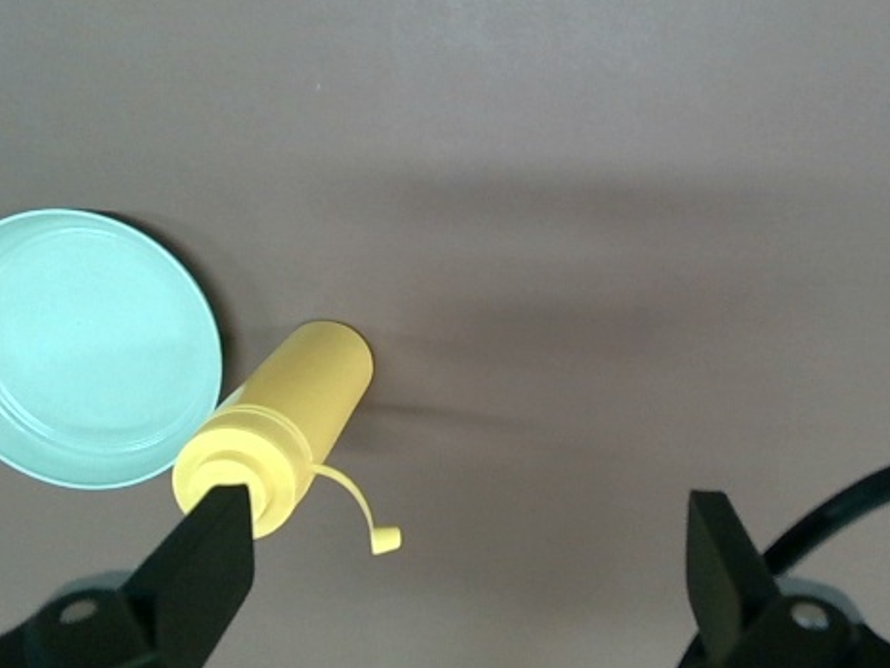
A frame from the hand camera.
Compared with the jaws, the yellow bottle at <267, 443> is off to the left.
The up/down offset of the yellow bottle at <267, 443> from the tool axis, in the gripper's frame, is 6.0 centimeters down.
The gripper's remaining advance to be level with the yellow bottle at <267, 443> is 18.4 centimeters.
